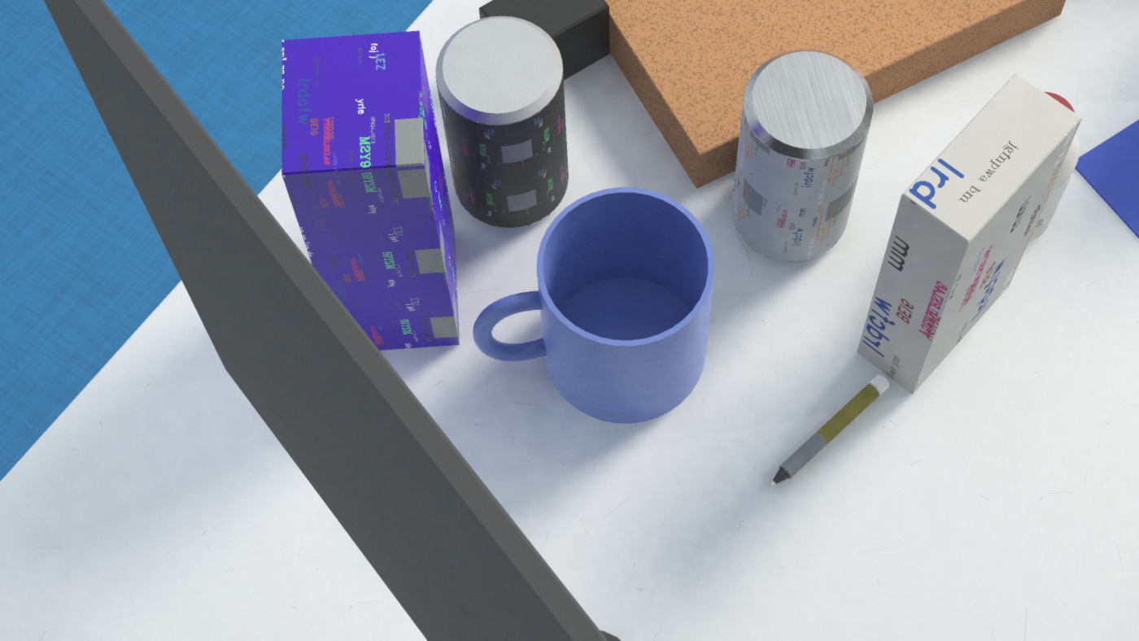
[INFO] more distant: the mug at (617, 293) or the point at (350, 153): The mug at (617, 293).
[INFO] the point at (812, 218) depth: 983 mm.
[INFO] camera range to the pen at (831, 429): 981 mm.
[INFO] sensor-to-can at (800, 154) distance: 925 mm.
